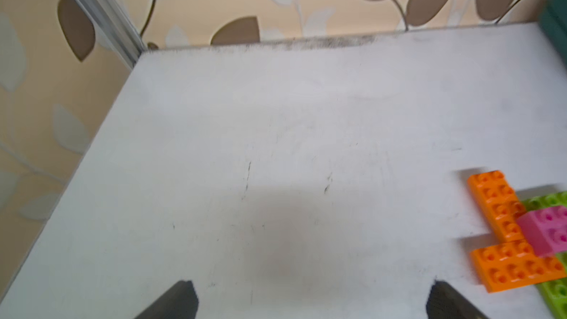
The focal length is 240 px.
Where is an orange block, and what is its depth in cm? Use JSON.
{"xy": [508, 264], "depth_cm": 19.9}
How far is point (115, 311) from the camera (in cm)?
21.9
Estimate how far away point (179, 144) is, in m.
0.319
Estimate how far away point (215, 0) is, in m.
0.401
